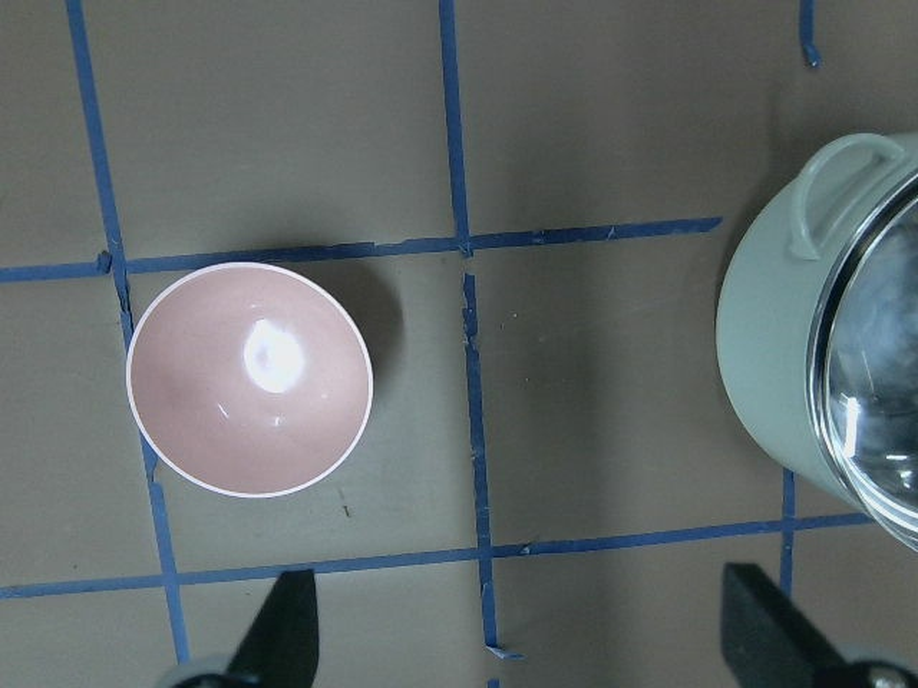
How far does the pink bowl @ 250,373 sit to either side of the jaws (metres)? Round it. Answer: 0.16 metres left.
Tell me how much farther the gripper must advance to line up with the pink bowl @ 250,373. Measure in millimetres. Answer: 306 millimetres from the fingertips.
